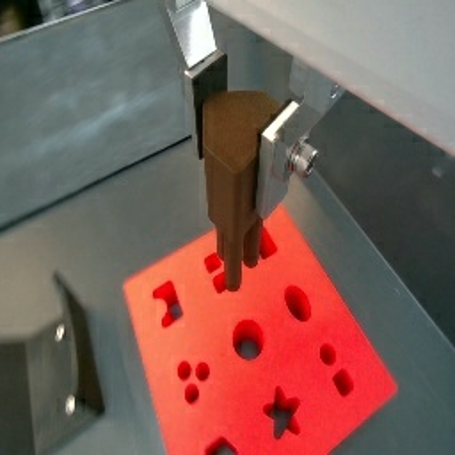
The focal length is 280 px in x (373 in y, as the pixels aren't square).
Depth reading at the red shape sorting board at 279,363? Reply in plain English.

It's about 11.8 in away.

